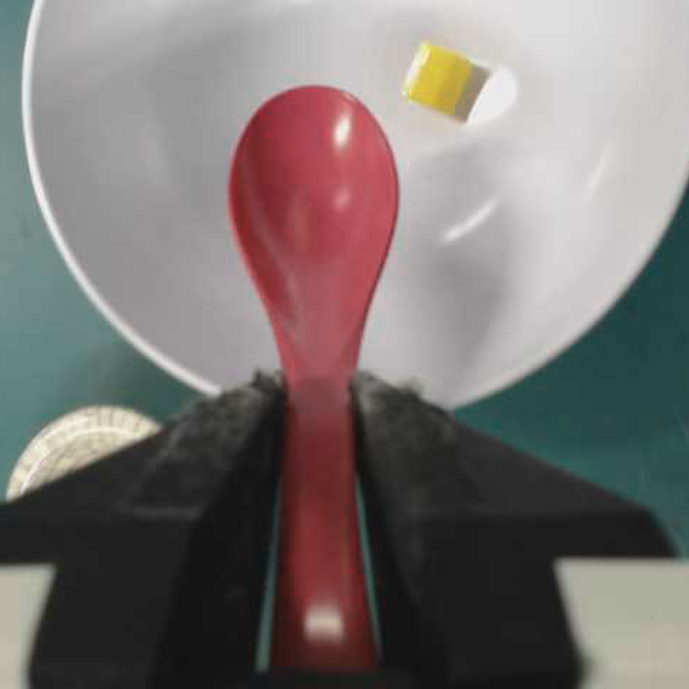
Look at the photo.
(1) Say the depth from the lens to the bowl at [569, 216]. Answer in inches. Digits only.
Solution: 9.4
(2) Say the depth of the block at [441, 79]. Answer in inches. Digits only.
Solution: 10.0
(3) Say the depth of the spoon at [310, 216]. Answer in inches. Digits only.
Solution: 7.0
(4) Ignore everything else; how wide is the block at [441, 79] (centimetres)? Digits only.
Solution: 1.6
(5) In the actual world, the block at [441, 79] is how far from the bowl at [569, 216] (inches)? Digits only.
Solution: 2.1
